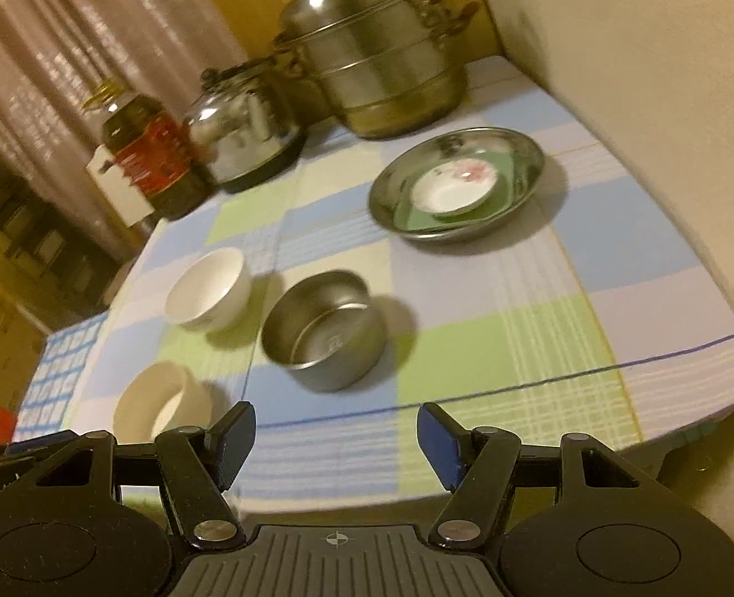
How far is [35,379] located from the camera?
4.344 feet

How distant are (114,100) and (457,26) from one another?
667mm

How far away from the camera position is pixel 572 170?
1.374 feet

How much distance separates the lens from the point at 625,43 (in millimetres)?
279

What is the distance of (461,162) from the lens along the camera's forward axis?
1.565 ft

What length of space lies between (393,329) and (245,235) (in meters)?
0.360

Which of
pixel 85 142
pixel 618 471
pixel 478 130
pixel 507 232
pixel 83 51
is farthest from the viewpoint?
pixel 85 142

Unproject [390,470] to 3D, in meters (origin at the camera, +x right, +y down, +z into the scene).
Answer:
(0.019, 0.125, 0.287)

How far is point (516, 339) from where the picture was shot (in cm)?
31.6

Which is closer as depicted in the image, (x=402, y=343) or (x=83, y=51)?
(x=402, y=343)

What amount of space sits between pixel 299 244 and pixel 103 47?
1616 millimetres

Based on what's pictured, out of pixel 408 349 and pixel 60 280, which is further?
pixel 60 280

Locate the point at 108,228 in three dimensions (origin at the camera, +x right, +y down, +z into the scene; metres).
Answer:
(-1.501, -0.422, 2.082)

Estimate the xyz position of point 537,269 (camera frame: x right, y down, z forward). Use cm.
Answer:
(15.3, -2.6, 35.3)

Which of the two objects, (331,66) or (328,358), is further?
(331,66)

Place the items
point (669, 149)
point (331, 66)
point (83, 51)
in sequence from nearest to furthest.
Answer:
point (669, 149) → point (331, 66) → point (83, 51)

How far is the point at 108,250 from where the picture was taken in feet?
7.258

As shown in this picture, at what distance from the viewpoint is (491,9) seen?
651 millimetres

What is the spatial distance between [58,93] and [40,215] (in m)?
0.842

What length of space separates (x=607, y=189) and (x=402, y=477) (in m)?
0.348

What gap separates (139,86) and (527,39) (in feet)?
5.348

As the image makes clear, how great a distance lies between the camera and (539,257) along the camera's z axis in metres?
0.362

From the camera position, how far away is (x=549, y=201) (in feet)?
1.325
